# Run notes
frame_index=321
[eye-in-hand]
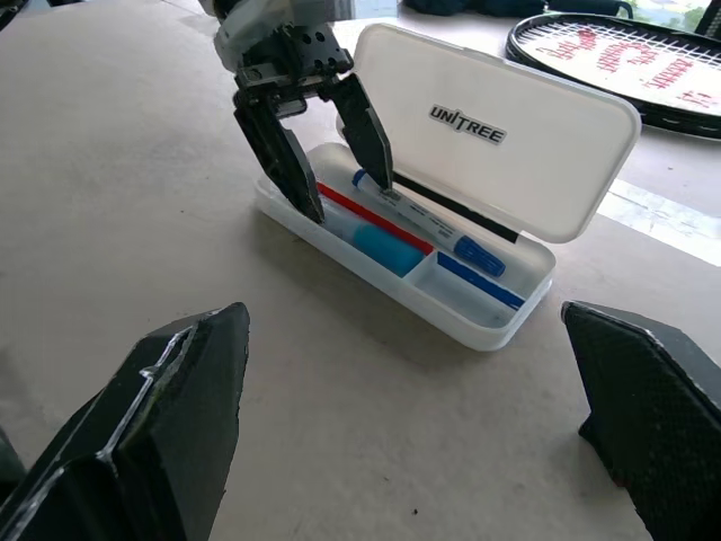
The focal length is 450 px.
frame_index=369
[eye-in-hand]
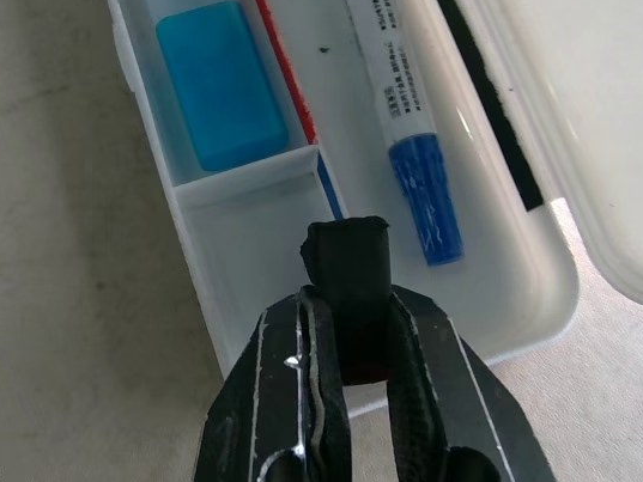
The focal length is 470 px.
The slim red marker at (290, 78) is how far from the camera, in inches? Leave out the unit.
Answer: 5
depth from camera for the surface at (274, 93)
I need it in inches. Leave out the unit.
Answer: 5
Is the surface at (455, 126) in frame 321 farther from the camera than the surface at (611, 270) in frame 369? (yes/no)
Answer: Yes
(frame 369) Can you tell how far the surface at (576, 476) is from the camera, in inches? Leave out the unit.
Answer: 5
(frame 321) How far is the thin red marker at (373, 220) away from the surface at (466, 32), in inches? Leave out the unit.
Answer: 17
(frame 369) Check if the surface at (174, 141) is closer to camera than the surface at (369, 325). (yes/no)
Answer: No
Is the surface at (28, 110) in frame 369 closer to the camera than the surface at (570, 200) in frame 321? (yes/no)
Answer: Yes
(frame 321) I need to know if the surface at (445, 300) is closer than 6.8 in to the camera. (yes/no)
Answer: No
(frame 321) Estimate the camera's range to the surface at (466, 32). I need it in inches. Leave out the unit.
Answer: 23
